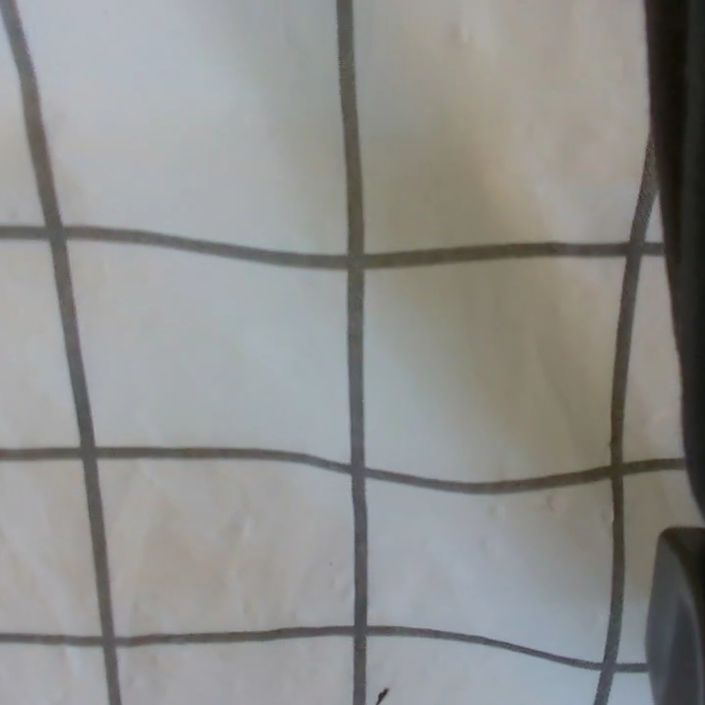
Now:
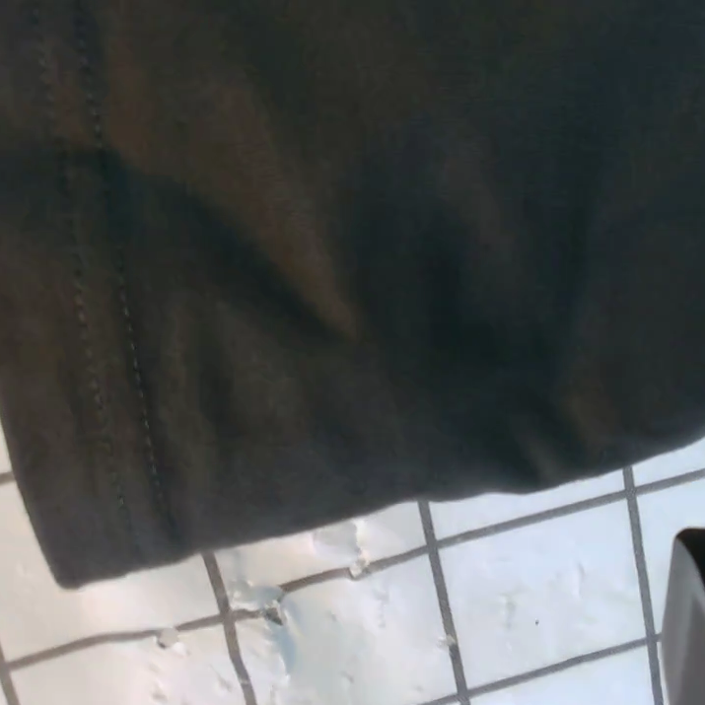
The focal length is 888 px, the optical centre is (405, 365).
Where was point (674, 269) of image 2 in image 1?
out of view
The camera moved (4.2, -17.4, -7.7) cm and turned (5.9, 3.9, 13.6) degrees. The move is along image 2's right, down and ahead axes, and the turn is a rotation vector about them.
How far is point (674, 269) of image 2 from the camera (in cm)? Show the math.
Match in image 1: out of view, so can't triangulate
Depth by eye: about 17.9 cm
